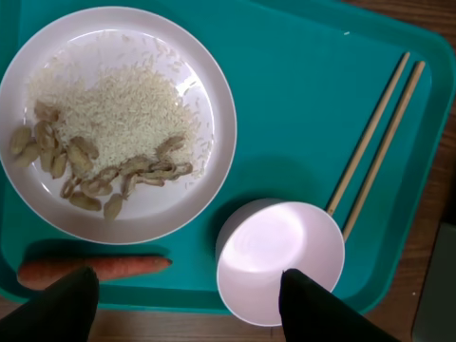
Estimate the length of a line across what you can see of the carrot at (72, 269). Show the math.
Physical span ≈ 12.3 cm
Endpoints: (17, 277), (165, 257)
Span in the image = √((165 - 17)² + (277 - 257)²) = 149 px
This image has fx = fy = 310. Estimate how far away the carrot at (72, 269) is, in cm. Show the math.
Distance from the camera = focal length · physical span / span in the image = 310 · 12.3 / 149 = 25.6 cm
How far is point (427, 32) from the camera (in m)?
0.278
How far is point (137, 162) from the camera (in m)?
0.250
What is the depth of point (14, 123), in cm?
23.3
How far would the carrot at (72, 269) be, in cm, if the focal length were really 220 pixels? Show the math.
Distance from the camera = focal length · physical span / span in the image = 220 · 12.3 / 149 = 18.2 cm
